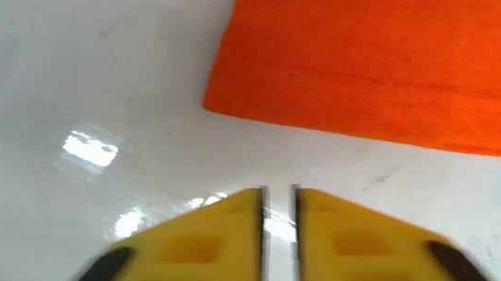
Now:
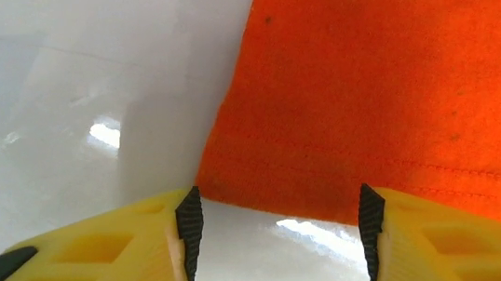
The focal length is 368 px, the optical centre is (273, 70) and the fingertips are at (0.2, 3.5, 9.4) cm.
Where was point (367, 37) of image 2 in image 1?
out of view
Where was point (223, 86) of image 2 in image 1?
[224, 19]
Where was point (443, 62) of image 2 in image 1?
out of view
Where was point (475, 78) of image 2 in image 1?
[420, 11]
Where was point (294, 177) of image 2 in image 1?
[283, 92]
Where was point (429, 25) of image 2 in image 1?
out of view
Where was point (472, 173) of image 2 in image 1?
[423, 88]
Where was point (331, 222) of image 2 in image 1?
[313, 130]
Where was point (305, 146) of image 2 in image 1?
[291, 67]
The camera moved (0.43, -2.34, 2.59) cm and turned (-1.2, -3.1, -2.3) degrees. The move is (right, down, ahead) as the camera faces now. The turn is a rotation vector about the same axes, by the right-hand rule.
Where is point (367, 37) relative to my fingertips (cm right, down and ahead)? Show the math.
In image 1: out of view, so can't triangulate
Depth ~ 9.5 cm
Right of the camera = (x - centre x) * depth / focal length = (367 - 273) * 9.5 / 368 = 2.4 cm
Down from the camera = (y - centre y) * depth / focal length = (37 - 70) * 9.5 / 368 = -0.9 cm
From the fingertips = (right, down, depth) - fingertips = (2.4, -0.9, 9.5) - (0.2, 3.5, 9.4) = (2.2, -4.4, 0.1) cm
Is that point where the fingertips would close? no
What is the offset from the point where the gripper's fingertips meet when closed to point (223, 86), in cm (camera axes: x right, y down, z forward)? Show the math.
In image 1: (224, 19)
Lens distortion: small
With the camera's turn undone = (224, 19) rotated by (1.2, 3.1, 2.3) degrees = (246, 10)
Shift in y = 10 - 86 = -76 px
Pixels from centre = 10 - 70 = -60 px
Depth = (focal length * move down - pixels from centre * move ahead) / shift = (368 * (-2.34) - (-60) * 2.59) / (-76) = (-861.12 - (-155.4)) / (-76) = -705.72 / (-76) = 9.3 cm
Right of the camera = (x - centre x) * depth / focal length = (223 - 273) * 9.3 / 368 = -1.3 cm
Down from the camera = (y - centre y) * depth / focal length = (86 - 70) * 9.3 / 368 = 0.4 cm
From the fingertips = (right, down, depth) - fingertips = (-1.3, 0.4, 9.3) - (0.2, 3.5, 9.4) = (-1.5, -3.1, -0.1) cm
Is that point where the fingertips would close? no
